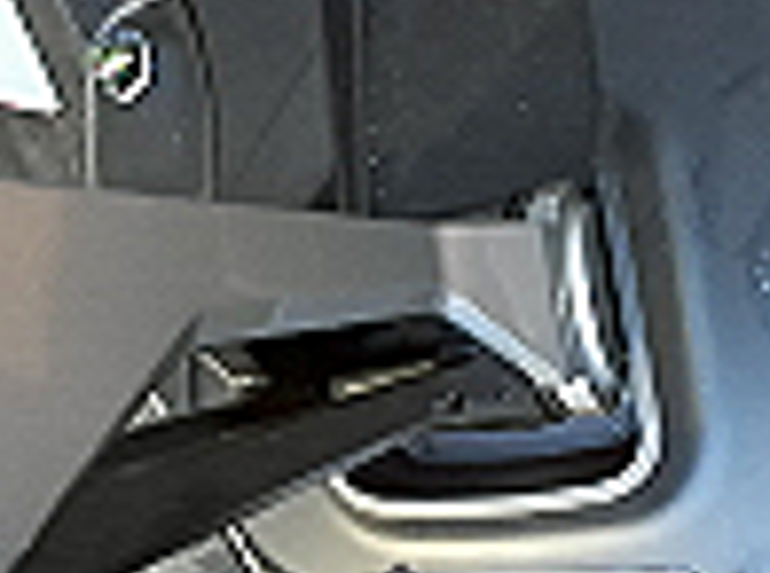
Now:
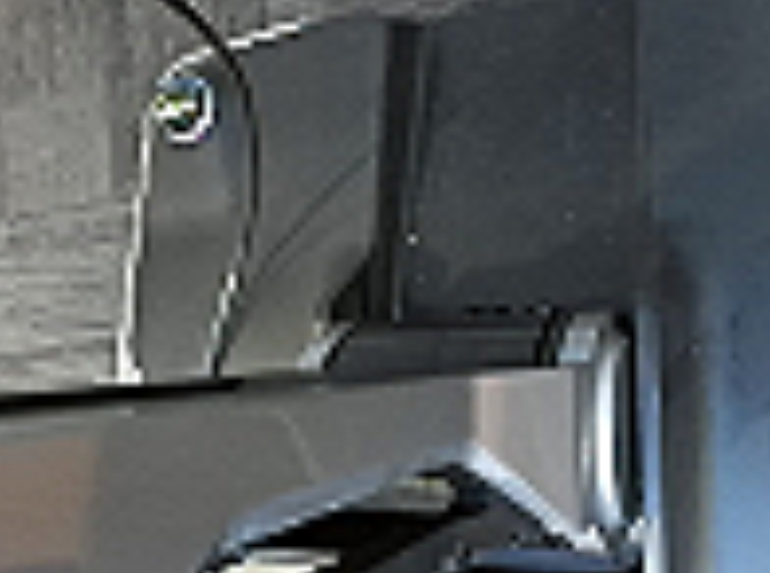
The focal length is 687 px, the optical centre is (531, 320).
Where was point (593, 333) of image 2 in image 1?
[554, 200]
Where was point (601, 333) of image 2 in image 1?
[562, 201]
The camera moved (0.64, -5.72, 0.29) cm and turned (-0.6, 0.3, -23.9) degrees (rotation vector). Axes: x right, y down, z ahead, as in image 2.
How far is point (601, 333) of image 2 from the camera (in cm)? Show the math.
Same point in image 1: (562, 201)
Lens distortion: small
With the camera's turn undone = (562, 201) rotated by (0.6, -0.3, 23.9) degrees = (606, 216)
Parallax in y = 216 - 333 = -117 px
Pixels from centre = 216 - 320 = -104 px
Depth = (focal length * move down - pixels from centre * move ahead) / parallax = (687 * (-5.72) - (-104) * 0.29) / (-117) = (-3929.64 - (-30.16)) / (-117) = -3899.48 / (-117) = 33.3 cm
